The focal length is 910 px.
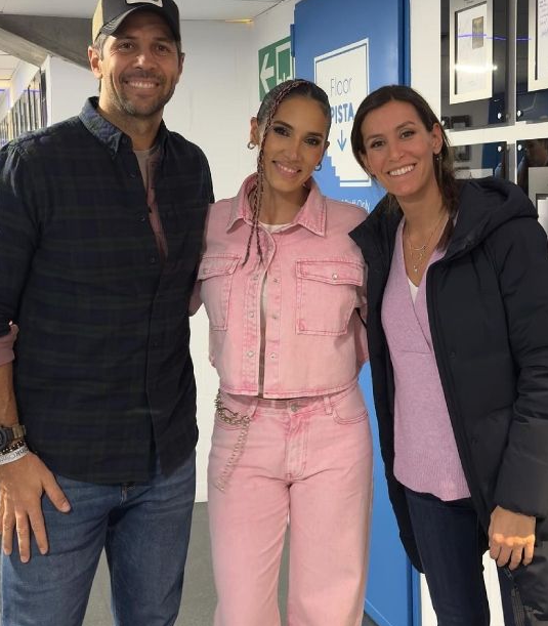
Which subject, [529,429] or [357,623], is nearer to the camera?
[529,429]

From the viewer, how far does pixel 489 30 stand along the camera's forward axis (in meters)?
2.23

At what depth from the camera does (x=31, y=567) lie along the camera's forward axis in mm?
1868

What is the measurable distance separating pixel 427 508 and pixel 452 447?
171 mm

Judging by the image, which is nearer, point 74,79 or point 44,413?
point 44,413

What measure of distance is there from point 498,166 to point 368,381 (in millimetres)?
1203

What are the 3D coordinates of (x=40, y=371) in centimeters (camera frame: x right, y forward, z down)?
(-48, 188, 12)

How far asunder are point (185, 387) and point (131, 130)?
58 cm

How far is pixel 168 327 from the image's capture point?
196 cm

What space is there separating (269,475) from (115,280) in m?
0.55

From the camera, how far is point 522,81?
2113mm

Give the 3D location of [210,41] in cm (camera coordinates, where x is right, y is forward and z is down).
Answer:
(-30, 431, -128)

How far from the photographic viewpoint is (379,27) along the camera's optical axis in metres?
2.89

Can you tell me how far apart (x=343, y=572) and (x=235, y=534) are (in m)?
0.26

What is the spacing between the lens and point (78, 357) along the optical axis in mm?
1866

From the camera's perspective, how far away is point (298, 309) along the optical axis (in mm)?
2009

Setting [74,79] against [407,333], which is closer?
[407,333]

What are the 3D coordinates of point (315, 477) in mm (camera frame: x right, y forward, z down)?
(93, 2004, 365)

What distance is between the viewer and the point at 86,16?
415cm

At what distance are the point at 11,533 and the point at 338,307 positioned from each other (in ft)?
2.75

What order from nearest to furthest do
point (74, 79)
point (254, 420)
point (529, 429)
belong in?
point (529, 429) < point (254, 420) < point (74, 79)

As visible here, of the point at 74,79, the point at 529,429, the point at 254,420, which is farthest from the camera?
the point at 74,79

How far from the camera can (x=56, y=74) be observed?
14.1 ft
